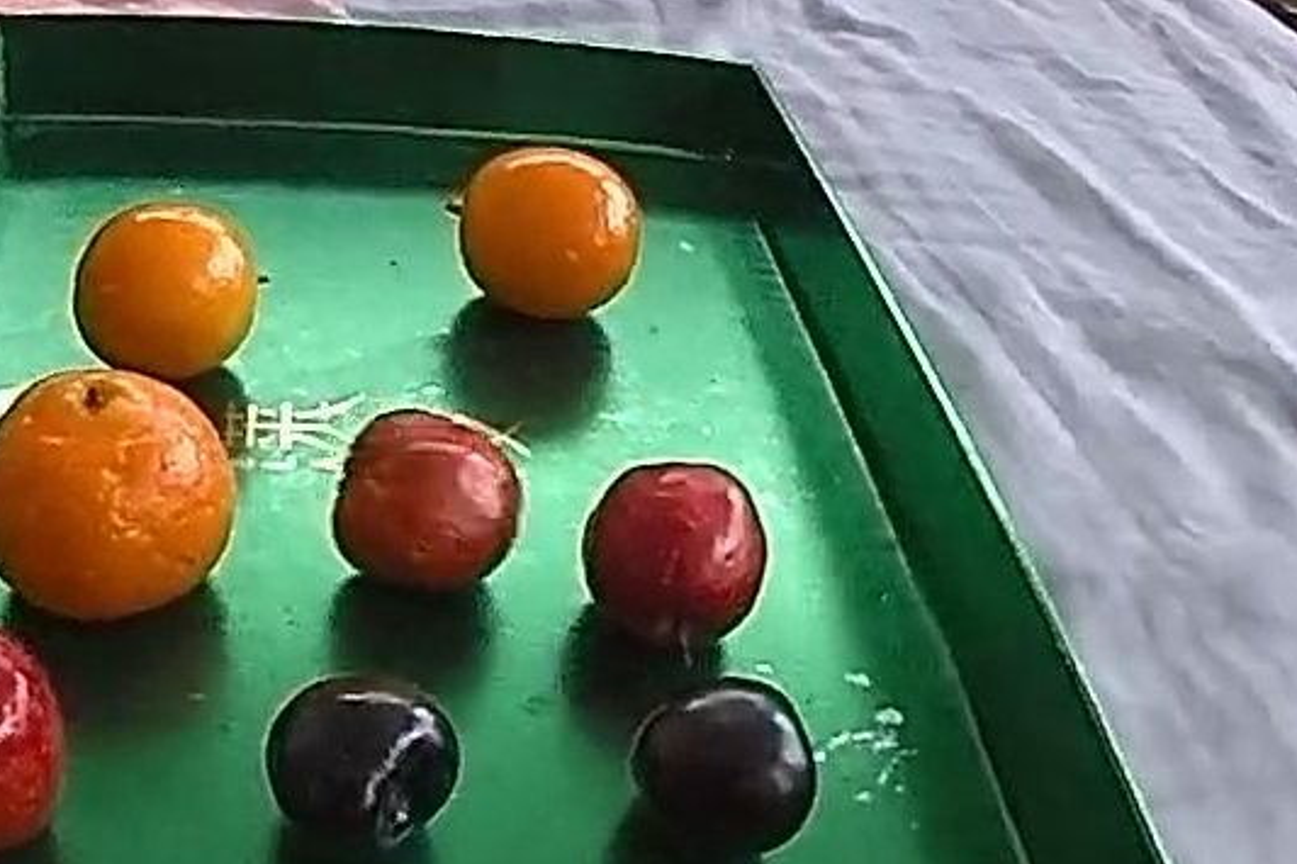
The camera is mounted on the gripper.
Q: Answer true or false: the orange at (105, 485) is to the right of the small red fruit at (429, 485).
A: false
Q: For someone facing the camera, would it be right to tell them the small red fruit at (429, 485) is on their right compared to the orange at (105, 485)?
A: no
